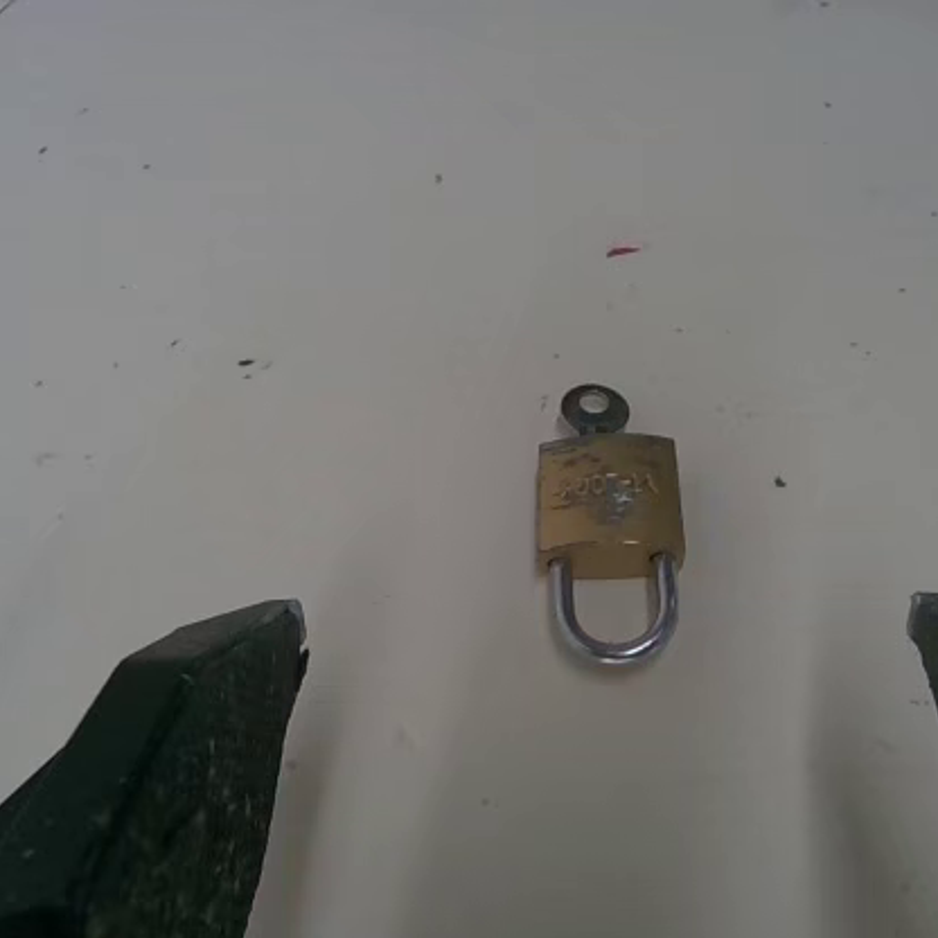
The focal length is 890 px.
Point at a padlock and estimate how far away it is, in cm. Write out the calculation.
Pixel: (612, 524)
Endpoints: (537, 524), (682, 524)
Size in the image = 682 - 537 = 145 px
Actual size ~ 2.3 cm
Depth = focal length * actual size / size in the image = 890 * 2.3 / 145 = 14.1 cm
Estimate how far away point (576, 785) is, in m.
0.130
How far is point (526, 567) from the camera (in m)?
0.151
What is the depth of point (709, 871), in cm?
12.3
